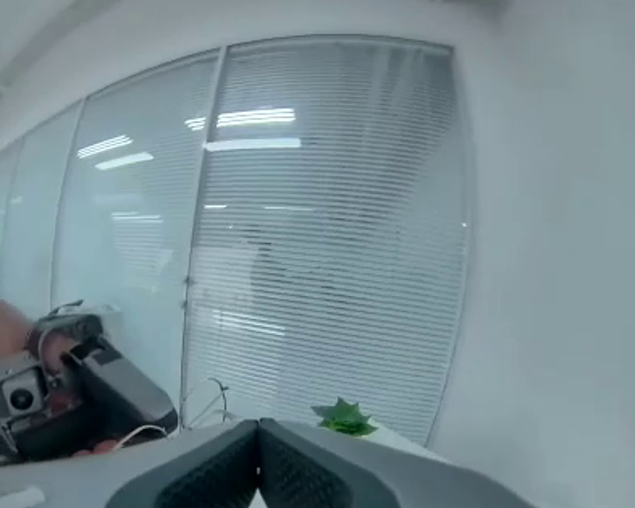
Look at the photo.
What's the distance from my viewpoint to point (278, 123)?

About 103.8 cm.

Say how far point (293, 156) is from point (290, 115).

About 20.5 cm.

Distance of point (309, 151) from the lens?

About 100.9 cm.

